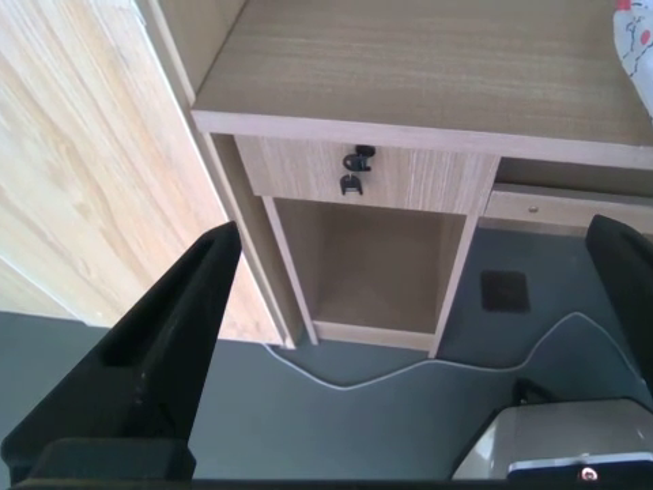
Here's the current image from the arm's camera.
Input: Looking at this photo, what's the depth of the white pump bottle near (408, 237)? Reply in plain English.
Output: No white pump bottle in view, so I can't say.
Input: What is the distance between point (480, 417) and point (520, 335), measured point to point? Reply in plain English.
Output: The direct distance between point (480, 417) and point (520, 335) works out to 22.1 cm.
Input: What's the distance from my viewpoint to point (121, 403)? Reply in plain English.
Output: In camera coordinates, point (121, 403) has a depth of 7.9 cm.
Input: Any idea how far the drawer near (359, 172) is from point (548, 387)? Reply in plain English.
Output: The segment joining the drawer near (359, 172) and point (548, 387) has a length of 74.8 cm.
